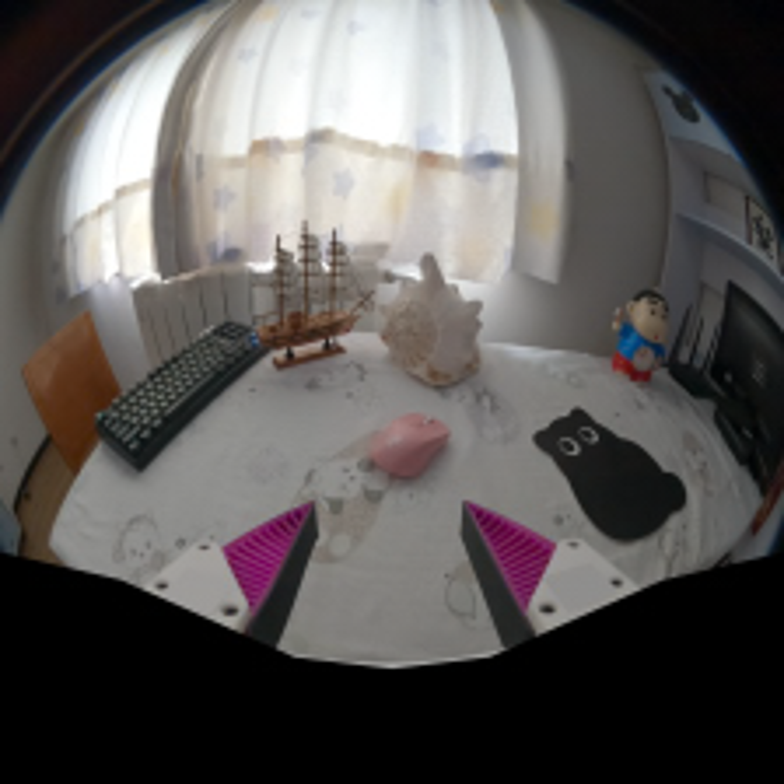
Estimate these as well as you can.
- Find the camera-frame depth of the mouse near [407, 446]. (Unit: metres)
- Looks like 0.328 m.
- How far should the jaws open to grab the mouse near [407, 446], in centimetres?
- Looks like 7.7 cm.
